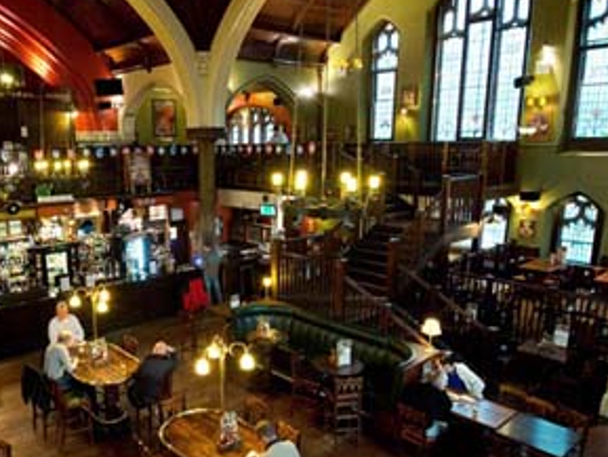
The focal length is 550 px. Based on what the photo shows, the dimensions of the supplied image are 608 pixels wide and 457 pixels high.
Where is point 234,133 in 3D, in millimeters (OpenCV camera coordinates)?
(-3325, -4341, 25184)

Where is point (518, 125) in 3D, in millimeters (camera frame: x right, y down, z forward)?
(5366, -2628, 15367)

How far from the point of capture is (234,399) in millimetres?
8821

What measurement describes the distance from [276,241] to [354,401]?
10.8 ft

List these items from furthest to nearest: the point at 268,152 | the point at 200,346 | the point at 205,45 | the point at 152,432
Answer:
the point at 268,152, the point at 205,45, the point at 200,346, the point at 152,432

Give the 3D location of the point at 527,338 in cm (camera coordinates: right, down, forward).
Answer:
(392, 200, 1061)

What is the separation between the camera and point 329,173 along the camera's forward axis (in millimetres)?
14322

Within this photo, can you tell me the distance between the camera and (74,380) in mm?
7527

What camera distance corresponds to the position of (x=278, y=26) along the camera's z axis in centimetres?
1614

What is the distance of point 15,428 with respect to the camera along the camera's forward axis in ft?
24.5

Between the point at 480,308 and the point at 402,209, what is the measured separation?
3.09 m

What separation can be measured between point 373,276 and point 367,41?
9817mm

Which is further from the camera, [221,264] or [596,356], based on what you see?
[221,264]

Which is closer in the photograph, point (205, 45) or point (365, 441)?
point (365, 441)

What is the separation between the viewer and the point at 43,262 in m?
11.9

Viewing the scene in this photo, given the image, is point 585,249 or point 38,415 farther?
point 585,249

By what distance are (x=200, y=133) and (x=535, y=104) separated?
837 cm

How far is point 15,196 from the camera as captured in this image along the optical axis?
11.7 metres

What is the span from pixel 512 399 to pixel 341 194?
6.60 meters

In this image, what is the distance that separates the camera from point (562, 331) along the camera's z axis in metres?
10.1

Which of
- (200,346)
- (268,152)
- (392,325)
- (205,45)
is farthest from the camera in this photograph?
(268,152)

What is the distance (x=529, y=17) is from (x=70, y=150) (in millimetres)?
12047

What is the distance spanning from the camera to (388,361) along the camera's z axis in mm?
8304
